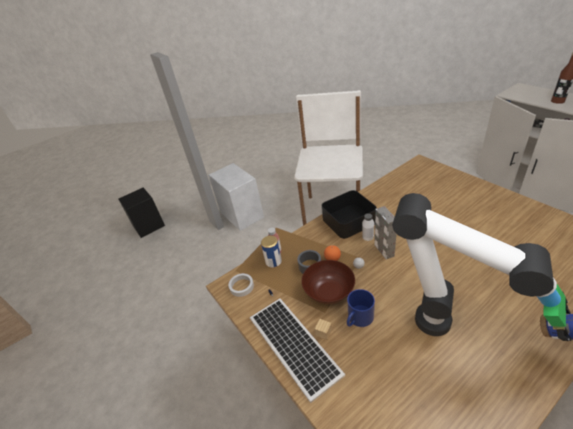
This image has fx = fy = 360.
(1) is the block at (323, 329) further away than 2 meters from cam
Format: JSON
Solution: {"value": false}
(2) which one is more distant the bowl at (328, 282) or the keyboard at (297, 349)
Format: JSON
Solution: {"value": "bowl"}
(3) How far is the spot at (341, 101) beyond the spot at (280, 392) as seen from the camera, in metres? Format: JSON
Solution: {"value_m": 0.61}
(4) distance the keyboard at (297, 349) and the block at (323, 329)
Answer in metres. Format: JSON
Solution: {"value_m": 0.10}
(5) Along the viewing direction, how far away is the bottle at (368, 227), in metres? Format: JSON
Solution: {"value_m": 1.44}
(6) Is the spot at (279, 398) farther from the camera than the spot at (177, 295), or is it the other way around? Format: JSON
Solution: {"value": "spot at (177, 295)"}
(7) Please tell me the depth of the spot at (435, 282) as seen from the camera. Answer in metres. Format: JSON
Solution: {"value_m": 1.01}
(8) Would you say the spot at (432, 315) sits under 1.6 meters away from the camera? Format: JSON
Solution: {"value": true}
